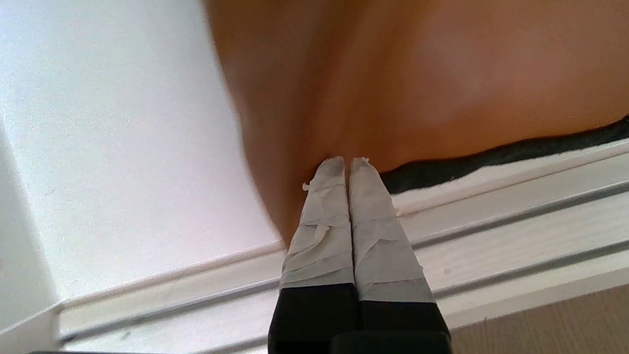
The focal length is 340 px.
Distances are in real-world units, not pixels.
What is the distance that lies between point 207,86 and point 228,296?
6.58 inches

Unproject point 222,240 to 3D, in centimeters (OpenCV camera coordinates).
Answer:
(-7.3, 5.1, 26.9)

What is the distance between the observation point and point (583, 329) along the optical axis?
0.330 meters

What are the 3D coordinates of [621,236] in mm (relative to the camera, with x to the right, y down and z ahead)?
(236, 46, 261)

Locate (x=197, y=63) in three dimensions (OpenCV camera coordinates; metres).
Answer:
(-0.091, -0.088, 0.266)

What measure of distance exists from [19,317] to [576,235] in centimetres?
41.0

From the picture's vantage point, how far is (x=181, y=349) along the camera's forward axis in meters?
0.273

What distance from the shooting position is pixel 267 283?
27.0 cm

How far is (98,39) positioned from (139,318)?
22.5 centimetres

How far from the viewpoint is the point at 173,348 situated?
0.273 m

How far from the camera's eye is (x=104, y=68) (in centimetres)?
26.6

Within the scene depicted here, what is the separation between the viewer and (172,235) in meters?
0.269

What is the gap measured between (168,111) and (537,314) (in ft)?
1.275

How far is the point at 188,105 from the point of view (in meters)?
0.266

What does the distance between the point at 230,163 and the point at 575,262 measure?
279mm

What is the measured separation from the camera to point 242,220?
26.8cm

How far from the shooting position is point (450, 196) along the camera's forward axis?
265 mm

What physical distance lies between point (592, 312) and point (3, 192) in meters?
0.514
